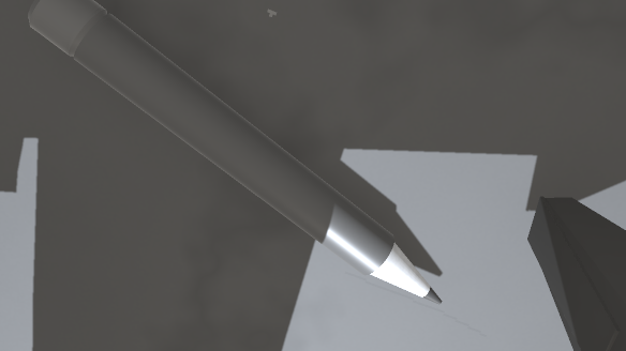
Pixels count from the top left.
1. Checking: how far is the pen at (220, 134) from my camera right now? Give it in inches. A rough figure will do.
4in
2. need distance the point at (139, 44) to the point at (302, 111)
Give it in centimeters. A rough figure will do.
3cm
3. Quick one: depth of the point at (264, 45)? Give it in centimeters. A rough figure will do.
10cm
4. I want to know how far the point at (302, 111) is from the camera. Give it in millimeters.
104mm
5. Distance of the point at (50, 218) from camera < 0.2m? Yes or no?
yes
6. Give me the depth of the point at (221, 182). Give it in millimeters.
110mm
